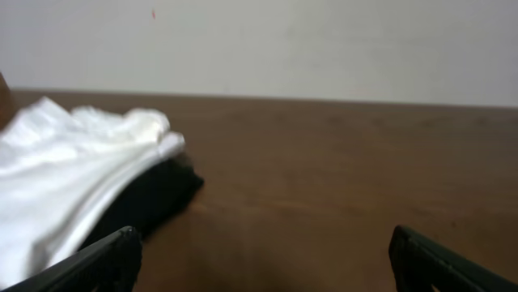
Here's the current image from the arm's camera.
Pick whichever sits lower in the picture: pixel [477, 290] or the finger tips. Pixel [477, 290]
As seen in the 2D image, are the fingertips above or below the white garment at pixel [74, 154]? Below
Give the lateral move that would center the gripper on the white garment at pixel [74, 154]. Left by 7.4 inches
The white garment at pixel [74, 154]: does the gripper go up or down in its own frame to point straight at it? Down
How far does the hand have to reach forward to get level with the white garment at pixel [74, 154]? 6.3 inches
